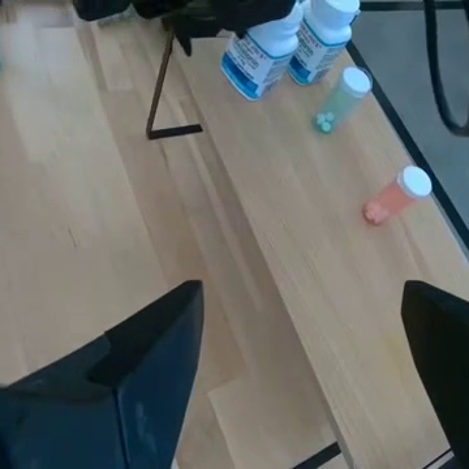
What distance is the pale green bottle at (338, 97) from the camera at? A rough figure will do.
Around 359 millimetres
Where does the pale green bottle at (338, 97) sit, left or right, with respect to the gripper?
Right
